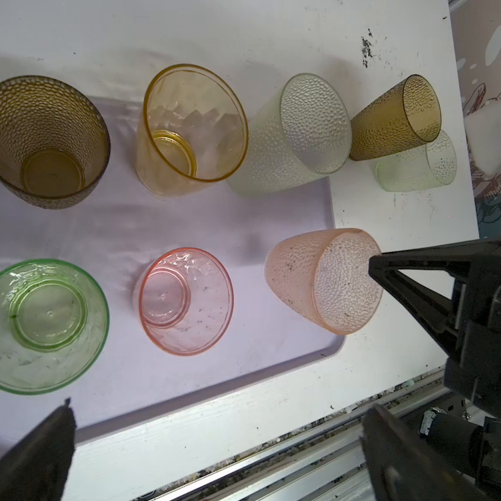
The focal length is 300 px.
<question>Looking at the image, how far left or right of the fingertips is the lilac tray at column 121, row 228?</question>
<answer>0.087 m left to line up with the lilac tray.</answer>
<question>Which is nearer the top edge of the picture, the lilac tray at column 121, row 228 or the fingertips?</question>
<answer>The lilac tray at column 121, row 228 is closer to the top edge than the fingertips.</answer>
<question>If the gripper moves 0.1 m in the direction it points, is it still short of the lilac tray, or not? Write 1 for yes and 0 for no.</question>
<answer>1</answer>
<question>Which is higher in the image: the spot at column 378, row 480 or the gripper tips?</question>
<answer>In the image, the gripper tips appear higher than the spot at column 378, row 480.</answer>
